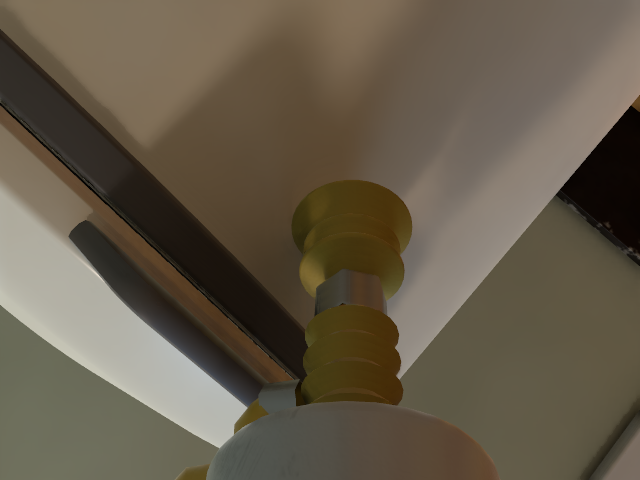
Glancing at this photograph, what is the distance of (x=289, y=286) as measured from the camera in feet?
0.430

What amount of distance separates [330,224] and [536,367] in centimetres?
38.9

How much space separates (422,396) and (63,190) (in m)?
0.379

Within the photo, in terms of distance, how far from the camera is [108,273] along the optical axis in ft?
0.310

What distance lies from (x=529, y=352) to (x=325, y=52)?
0.387m

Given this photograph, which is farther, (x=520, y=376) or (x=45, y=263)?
(x=520, y=376)

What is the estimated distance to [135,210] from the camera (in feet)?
0.367

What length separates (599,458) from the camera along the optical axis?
44.3 centimetres

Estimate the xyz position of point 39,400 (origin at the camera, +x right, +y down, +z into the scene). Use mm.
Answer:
(-199, 114, 426)

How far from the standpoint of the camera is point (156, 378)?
12.8 centimetres

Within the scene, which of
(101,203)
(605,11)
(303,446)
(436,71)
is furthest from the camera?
(605,11)

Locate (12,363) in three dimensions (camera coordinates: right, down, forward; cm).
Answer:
(-22.0, 8.8, 43.0)

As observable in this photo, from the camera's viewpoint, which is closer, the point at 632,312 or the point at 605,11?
the point at 605,11

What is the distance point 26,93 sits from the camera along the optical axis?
10.7cm

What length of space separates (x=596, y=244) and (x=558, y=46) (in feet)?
1.186

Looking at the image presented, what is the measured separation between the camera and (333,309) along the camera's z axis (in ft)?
0.323

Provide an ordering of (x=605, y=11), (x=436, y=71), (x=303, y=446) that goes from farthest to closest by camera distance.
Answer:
(x=605, y=11)
(x=436, y=71)
(x=303, y=446)

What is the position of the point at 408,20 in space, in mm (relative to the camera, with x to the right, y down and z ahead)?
(19, -48, 132)

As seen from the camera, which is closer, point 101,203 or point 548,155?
point 101,203

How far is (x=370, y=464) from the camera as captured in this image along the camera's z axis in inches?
2.54

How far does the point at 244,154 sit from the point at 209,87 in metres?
0.014

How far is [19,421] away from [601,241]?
45.6 cm

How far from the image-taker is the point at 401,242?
123 mm
